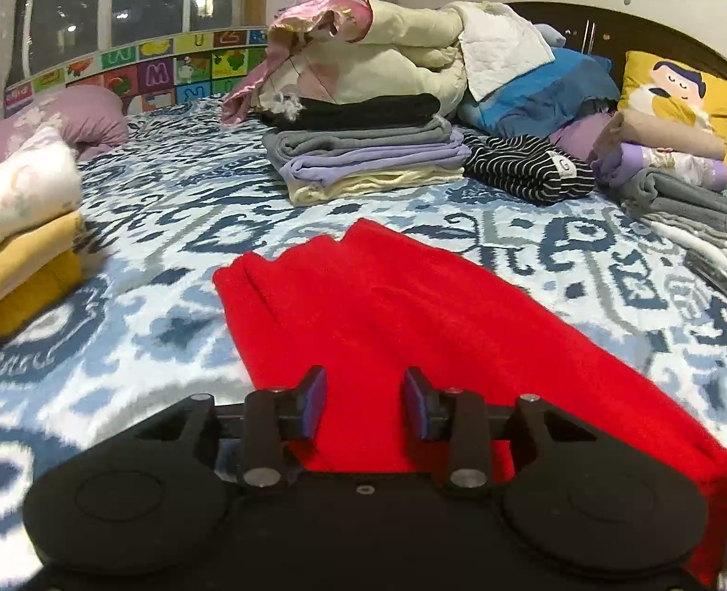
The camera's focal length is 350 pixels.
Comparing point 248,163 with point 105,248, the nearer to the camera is point 105,248.
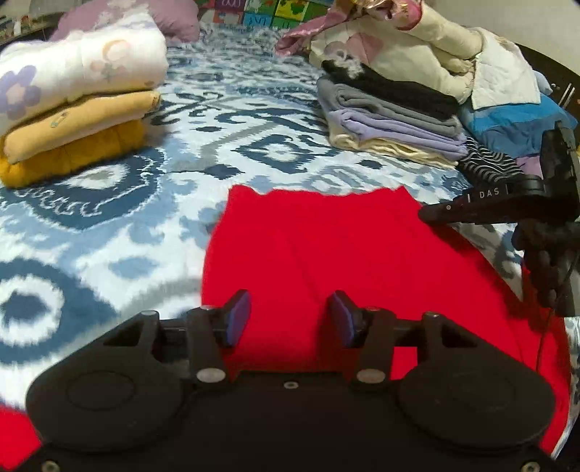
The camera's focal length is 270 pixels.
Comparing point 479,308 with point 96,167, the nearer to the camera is point 479,308.
